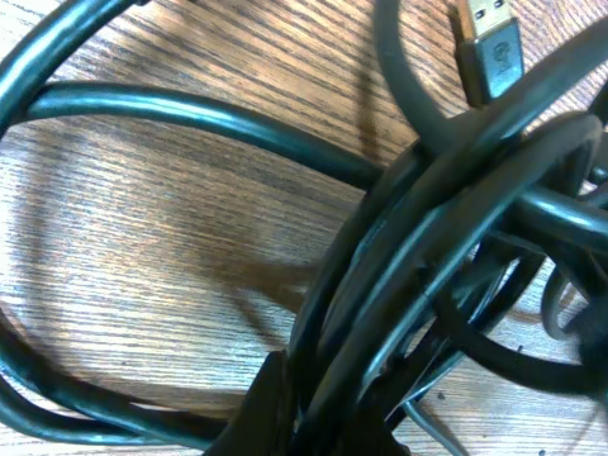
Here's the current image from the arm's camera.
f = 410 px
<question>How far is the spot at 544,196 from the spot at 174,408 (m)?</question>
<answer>0.106</answer>
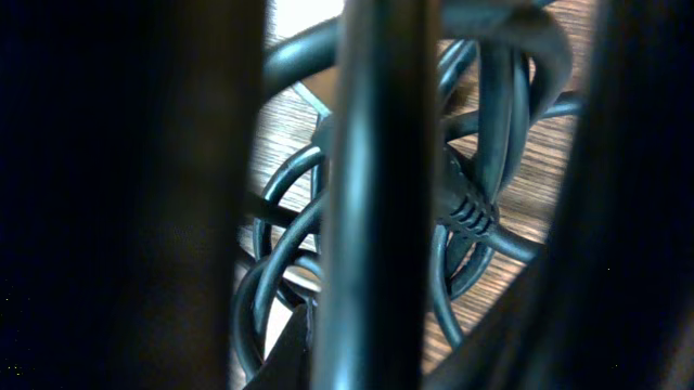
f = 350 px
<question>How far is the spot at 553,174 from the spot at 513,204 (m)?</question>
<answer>0.013</answer>
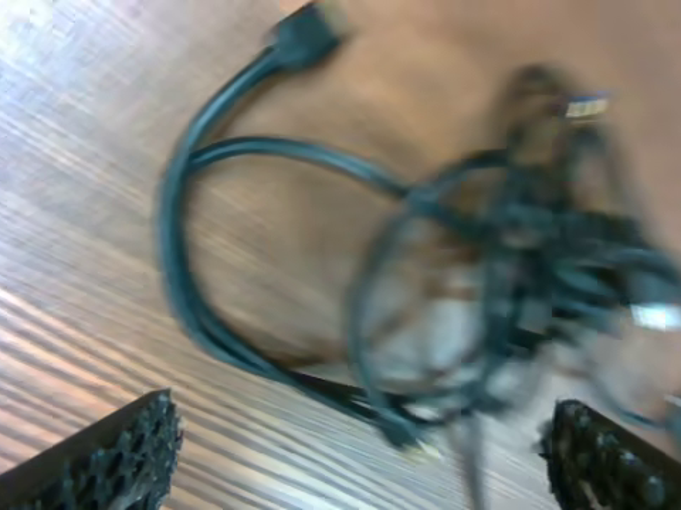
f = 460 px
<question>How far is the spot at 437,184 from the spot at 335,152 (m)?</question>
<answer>0.044</answer>
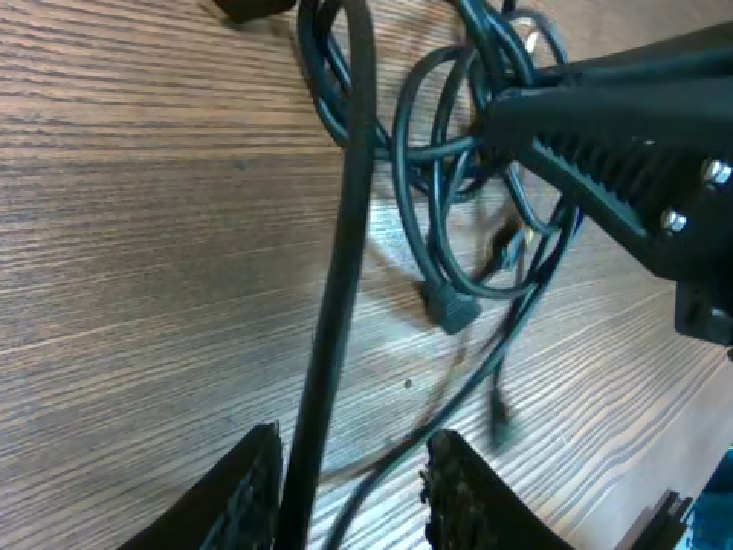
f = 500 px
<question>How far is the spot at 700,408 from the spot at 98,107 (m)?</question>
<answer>0.648</answer>
